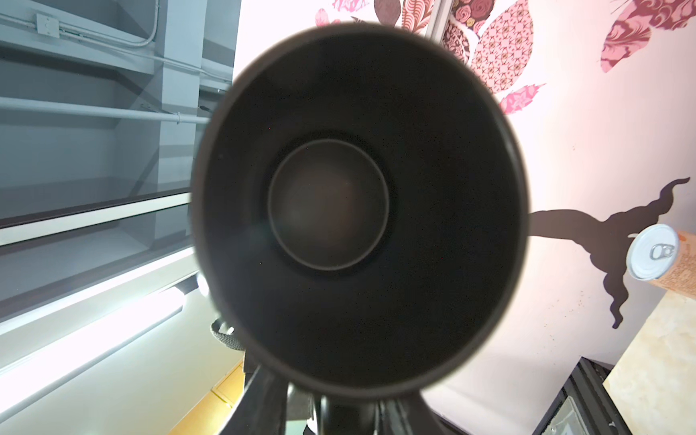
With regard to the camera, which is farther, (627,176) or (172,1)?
(172,1)

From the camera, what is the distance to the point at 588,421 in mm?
493

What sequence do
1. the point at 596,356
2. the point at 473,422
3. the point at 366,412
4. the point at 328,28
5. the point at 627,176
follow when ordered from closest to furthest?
the point at 328,28, the point at 366,412, the point at 627,176, the point at 596,356, the point at 473,422

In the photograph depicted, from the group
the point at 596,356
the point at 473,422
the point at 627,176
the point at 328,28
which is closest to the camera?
the point at 328,28

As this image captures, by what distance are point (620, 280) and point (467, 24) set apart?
501 mm

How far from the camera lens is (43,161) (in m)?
1.718

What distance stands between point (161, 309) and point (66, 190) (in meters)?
2.094

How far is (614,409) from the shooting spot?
45.9 centimetres

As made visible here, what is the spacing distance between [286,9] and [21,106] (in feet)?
4.821

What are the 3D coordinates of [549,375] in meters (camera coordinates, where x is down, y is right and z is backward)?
(0.292, 0.399, -0.594)

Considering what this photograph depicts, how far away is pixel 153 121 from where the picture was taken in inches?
74.27

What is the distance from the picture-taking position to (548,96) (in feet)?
1.575

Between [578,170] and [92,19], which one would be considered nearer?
[578,170]

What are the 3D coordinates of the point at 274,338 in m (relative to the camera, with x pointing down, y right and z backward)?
(0.029, -0.019, -0.070)

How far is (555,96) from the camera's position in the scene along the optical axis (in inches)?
18.79

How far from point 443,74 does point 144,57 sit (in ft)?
7.921

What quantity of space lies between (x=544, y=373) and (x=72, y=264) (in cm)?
277.2

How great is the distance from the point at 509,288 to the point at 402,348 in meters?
0.032

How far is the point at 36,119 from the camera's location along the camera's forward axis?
1.613 m

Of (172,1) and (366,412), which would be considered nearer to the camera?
(366,412)

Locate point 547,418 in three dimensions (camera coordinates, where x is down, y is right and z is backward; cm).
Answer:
(36.9, 39.1, -59.4)

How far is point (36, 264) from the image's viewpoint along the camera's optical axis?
1780 millimetres

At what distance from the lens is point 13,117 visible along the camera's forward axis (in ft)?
4.984
